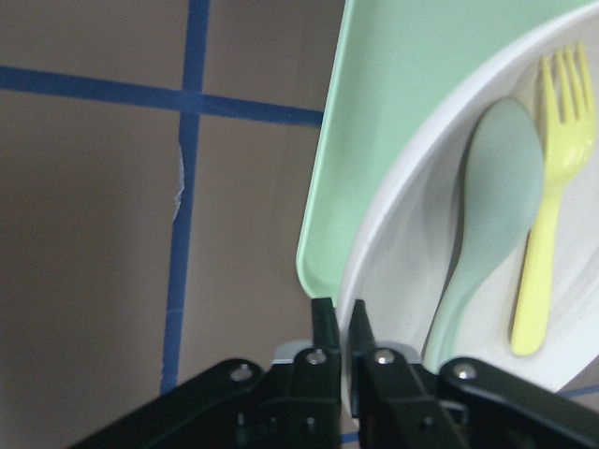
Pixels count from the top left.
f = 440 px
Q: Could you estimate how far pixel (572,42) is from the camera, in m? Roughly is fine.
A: 0.14 m
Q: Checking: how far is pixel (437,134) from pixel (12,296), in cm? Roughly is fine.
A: 22 cm
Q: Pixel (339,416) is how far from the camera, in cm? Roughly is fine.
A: 10 cm
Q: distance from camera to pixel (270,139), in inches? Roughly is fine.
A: 10 in
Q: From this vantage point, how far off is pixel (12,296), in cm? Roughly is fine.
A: 22 cm
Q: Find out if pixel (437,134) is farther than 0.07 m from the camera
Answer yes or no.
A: Yes
